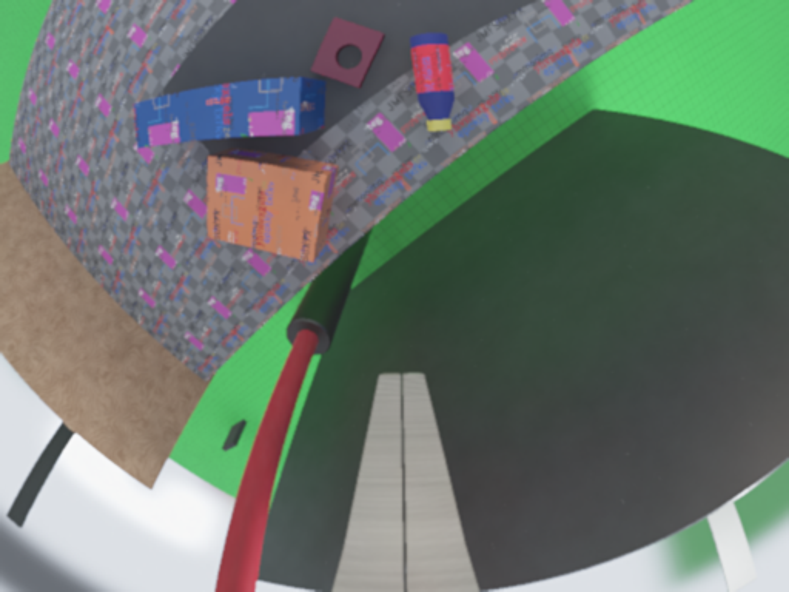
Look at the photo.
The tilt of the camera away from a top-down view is 33°.
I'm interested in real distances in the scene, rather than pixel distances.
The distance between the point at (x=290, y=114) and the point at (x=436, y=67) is 176mm.
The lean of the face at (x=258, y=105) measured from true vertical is 90°.
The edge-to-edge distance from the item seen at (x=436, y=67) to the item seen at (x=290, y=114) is 118mm.
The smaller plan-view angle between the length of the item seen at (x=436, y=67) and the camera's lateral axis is 83°.
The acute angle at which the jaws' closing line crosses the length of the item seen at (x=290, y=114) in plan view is 6°.
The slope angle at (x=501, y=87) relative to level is 0°.
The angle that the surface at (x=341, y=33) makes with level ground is 0°.
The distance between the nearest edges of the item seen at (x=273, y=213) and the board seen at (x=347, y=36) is 114mm.
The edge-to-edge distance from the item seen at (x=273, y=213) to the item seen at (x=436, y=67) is 133mm.
